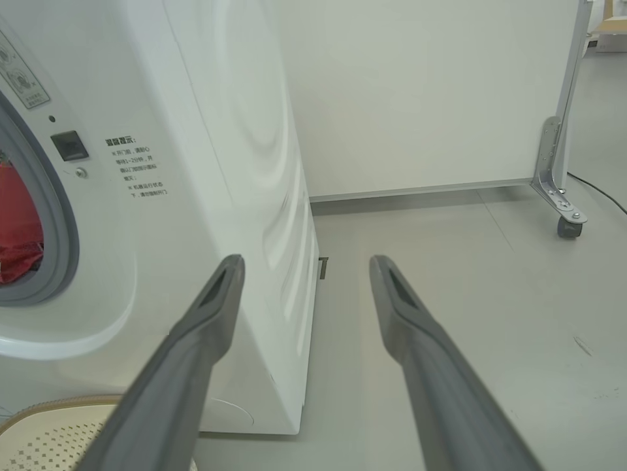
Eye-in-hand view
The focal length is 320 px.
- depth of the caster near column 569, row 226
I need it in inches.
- Around 25.5 inches.
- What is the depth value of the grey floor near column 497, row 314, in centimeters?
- Around 54.6 centimeters.
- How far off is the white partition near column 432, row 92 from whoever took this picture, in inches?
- Around 26.2 inches.
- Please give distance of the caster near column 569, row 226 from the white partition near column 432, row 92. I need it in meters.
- Around 0.377 meters.
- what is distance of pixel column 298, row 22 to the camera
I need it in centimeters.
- Around 60.2 centimeters.
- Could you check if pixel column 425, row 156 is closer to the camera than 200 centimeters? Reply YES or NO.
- YES.
